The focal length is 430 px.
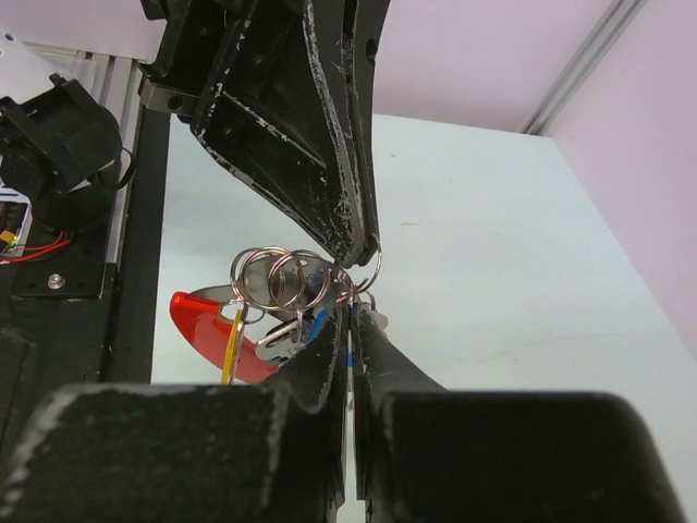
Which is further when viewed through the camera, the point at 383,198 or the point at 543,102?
the point at 543,102

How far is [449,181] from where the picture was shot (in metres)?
0.67

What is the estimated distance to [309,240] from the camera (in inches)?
20.52

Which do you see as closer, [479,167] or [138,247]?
[138,247]

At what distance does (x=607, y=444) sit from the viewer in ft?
0.10

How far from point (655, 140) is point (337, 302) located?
71.3 cm

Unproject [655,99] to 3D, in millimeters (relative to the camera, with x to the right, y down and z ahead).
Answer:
(465, -253, 649)

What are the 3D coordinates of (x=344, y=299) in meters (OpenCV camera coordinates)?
(-0.003, 0.013, 0.157)

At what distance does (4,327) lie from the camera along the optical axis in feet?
1.20

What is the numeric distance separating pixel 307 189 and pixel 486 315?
42.6 centimetres

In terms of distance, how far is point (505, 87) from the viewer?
77.5 cm

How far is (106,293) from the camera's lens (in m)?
0.41

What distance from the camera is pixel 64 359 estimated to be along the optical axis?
36.4 cm

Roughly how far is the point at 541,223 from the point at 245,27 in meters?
0.62

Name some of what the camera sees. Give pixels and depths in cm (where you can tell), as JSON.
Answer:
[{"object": "red tag", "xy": [203, 318], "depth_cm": 18.8}, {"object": "blue key", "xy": [318, 320]}]

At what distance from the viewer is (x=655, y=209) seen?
654 millimetres

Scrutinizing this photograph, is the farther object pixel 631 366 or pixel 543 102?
pixel 543 102

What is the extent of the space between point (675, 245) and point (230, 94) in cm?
70.1
